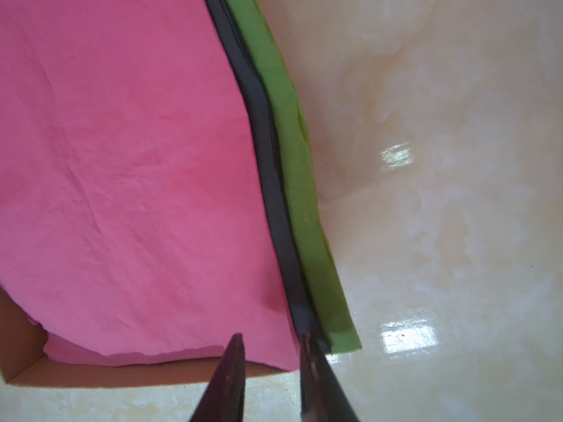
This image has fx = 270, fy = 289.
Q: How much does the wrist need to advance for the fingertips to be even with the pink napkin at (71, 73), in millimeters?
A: 73
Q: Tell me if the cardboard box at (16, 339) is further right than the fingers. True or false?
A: False.
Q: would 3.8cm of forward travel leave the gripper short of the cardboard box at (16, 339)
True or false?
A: True.
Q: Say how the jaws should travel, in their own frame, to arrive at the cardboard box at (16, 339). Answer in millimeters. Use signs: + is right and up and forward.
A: -168, -70, 55
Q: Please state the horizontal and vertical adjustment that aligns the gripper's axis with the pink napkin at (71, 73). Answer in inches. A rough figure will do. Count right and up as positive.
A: -4, 3
